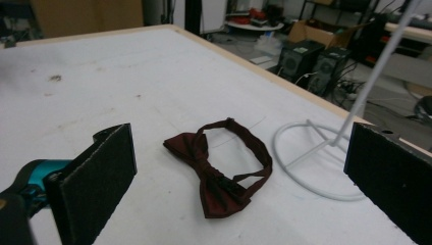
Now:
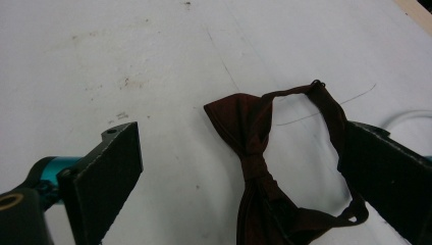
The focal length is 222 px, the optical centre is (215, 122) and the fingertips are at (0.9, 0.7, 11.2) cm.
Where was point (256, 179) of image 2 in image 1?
[205, 170]
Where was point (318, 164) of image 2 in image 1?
[243, 161]
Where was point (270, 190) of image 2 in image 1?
[215, 172]
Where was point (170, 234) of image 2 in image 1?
[157, 223]
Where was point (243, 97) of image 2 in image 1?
[186, 134]
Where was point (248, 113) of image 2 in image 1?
[192, 140]
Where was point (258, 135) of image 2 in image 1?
[200, 149]
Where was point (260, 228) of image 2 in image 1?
[216, 199]
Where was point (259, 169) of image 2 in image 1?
[205, 166]
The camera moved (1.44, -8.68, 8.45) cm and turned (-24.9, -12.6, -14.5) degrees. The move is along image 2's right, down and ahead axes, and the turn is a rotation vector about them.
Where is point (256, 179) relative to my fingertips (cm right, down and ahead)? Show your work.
Same point in image 1: (205, 170)
Lens distortion: small
With the camera's turn undone = (205, 170) rotated by (24.9, 12.6, 14.5) degrees = (255, 75)
Disparity in y = 75 - 179 = -104 px
Pixels from centre = 75 - 122 = -47 px
Depth = (focal length * move down - pixels from centre * move ahead) / disparity = (222 * (-8.68) - (-47) * 8.45) / (-104) = (-1926.96 - (-397.15)) / (-104) = -1529.81 / (-104) = 14.7 cm
Right of the camera = (x - centre x) * depth / focal length = (256 - 215) * 14.7 / 222 = 2.7 cm
Down from the camera = (y - centre y) * depth / focal length = (179 - 122) * 14.7 / 222 = 3.8 cm
From the fingertips = (right, down, depth) - fingertips = (2.7, 3.8, 14.7) - (0.9, 0.7, 11.2) = (1.8, 3.1, 3.5) cm
If I closed now, would that point be between the fingertips? no
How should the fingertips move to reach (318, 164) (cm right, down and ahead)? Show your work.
Same point in image 1: (243, 161)
Lens distortion: small
With the camera's turn undone = (243, 161) rotated by (24.9, 12.6, 14.5) degrees = (297, 76)
Disparity in y = 76 - 164 = -88 px
Pixels from centre = 76 - 122 = -46 px
Depth = (focal length * move down - pixels from centre * move ahead) / disparity = (222 * (-8.68) - (-46) * 8.45) / (-88) = (-1926.96 - (-388.7)) / (-88) = -1538.26 / (-88) = 17.5 cm
Right of the camera = (x - centre x) * depth / focal length = (318 - 215) * 17.5 / 222 = 8.1 cm
Down from the camera = (y - centre y) * depth / focal length = (164 - 122) * 17.5 / 222 = 3.3 cm
From the fingertips = (right, down, depth) - fingertips = (8.1, 3.3, 17.5) - (0.9, 0.7, 11.2) = (7.2, 2.6, 6.3) cm
If I closed now, would that point be between the fingertips? no
